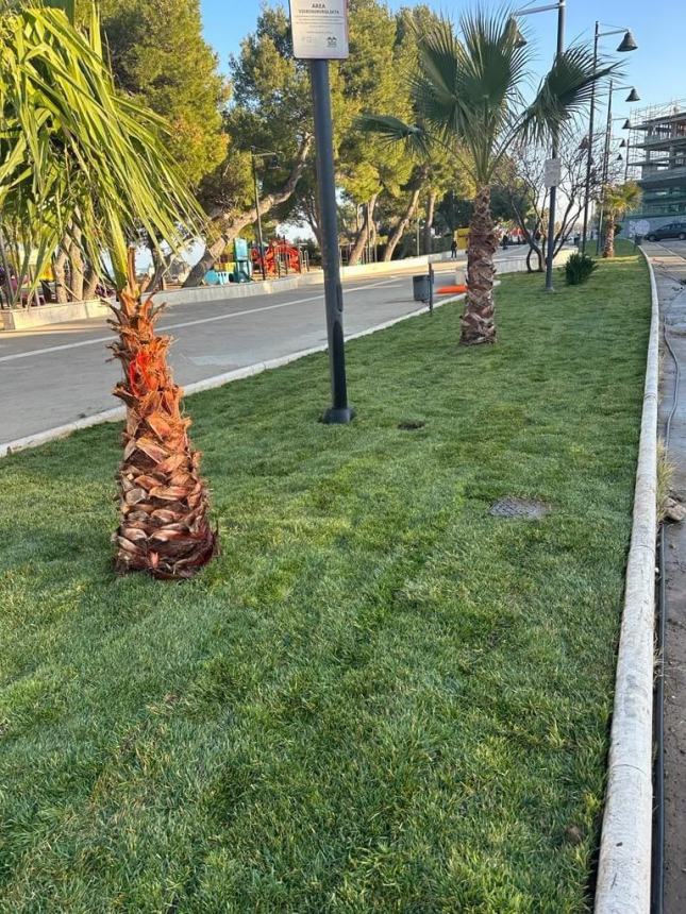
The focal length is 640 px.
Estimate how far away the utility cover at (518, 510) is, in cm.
397.5
